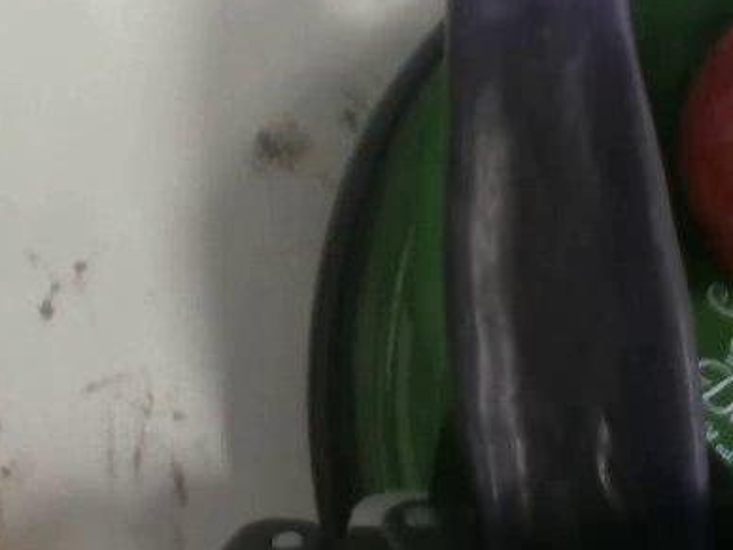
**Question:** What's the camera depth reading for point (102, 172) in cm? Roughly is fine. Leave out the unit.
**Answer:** 22

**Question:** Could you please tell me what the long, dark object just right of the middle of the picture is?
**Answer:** An eggplant

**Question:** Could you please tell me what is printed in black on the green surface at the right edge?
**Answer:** The printing on the green surface at the right edge is actually white, not black, and it is only partly visible.

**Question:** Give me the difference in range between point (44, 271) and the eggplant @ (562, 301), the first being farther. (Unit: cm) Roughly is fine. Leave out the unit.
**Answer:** 6

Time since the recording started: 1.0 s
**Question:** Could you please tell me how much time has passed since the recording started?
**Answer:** 1.0 s have passed since the recording started.

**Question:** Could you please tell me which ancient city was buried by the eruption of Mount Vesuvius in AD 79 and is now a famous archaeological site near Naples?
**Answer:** Pompeii

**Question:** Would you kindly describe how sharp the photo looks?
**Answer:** The photo looks rather soft and blurry, with little fine detail.

